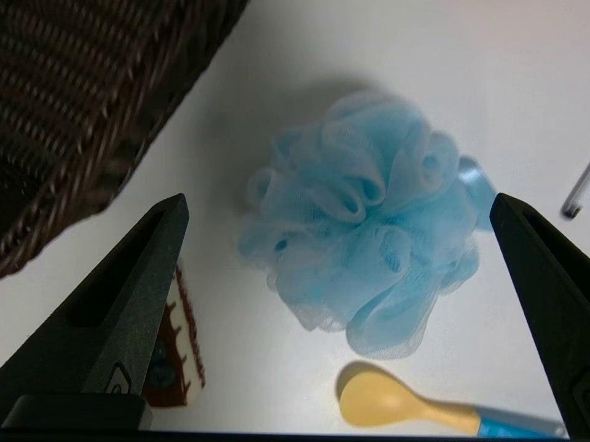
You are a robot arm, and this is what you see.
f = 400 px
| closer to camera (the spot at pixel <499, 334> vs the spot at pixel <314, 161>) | spot at pixel <314, 161> |
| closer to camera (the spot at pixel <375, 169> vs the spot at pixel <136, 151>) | spot at pixel <375, 169> |
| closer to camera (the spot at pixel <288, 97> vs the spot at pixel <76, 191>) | spot at pixel <76, 191> |
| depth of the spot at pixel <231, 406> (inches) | 12 |
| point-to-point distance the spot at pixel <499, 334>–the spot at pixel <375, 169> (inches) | 8 |
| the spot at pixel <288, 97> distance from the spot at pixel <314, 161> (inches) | 5 |
